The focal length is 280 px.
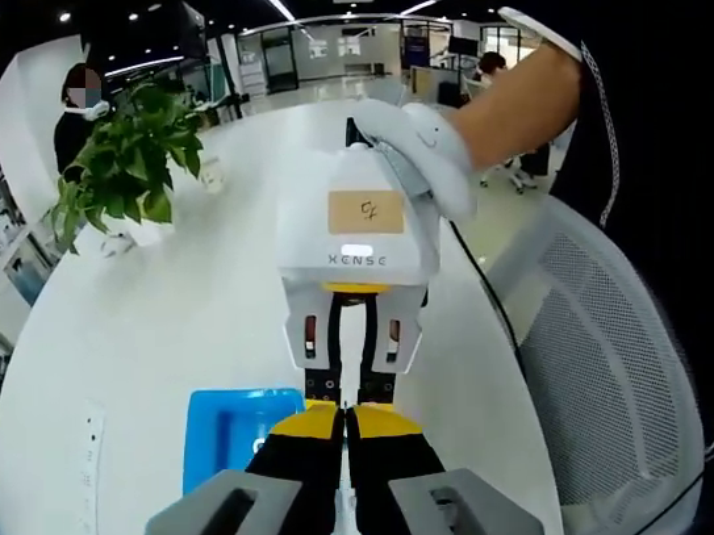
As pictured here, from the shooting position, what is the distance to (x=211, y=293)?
0.39m

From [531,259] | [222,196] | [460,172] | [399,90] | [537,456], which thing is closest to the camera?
[460,172]

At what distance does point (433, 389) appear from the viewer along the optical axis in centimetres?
27.4

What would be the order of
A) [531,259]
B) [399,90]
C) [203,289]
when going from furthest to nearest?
1. [399,90]
2. [203,289]
3. [531,259]

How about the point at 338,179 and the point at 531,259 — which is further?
the point at 531,259

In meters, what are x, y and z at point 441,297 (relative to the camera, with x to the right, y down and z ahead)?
(0.114, 0.040, 0.364)

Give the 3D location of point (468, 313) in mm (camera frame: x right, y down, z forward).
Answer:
(148, 59, 342)

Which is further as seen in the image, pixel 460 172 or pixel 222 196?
pixel 222 196

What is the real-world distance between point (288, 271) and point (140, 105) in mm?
572

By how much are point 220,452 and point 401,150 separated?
0.31 meters

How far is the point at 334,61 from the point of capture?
4.52 meters

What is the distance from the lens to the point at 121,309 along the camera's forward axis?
37.7cm

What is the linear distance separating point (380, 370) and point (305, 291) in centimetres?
6.7

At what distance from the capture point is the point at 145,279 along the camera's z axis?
0.43 m

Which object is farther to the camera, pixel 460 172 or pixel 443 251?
pixel 443 251

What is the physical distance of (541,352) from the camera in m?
0.30

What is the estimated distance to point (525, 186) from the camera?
199.6 centimetres

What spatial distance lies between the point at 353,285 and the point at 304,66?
20.495 feet

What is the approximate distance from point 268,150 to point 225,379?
2.543 feet

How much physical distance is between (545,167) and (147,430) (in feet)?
8.92

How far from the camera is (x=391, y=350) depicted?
16.3 cm

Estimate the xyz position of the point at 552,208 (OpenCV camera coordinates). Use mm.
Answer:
(241, -75, 274)

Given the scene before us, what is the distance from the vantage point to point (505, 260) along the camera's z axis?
0.35 meters
